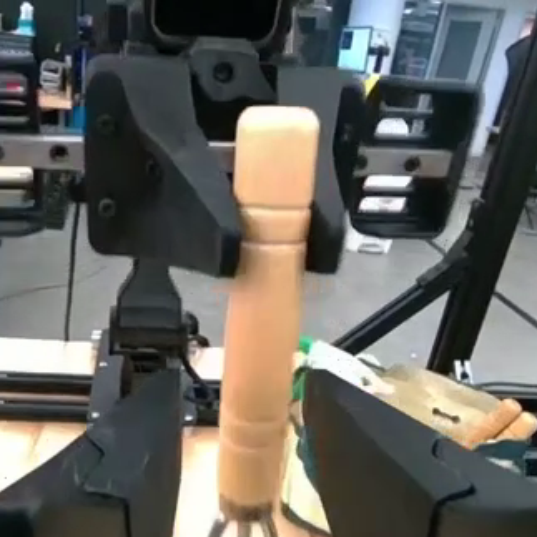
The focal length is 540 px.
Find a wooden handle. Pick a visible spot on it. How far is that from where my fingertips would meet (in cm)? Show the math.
Where the fingertips would meet: at (247, 398), depth ≈ 11.0 cm
Wooden handle: at (276, 158), depth ≈ 10.8 cm
Ahead = object depth − fingertip depth = 10.8 − 11.0 = -0.2 cm
Right of the fingertips ≈ 0.6 cm
Down from the fingertips ≈ -4.8 cm
Straight-line distance = √(ahead² + right² + down²) = √((-0.2)² + 0.6² + (-4.8)²) = 4.8 cm
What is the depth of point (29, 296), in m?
2.72
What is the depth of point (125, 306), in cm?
58.1
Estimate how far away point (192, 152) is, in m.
0.13
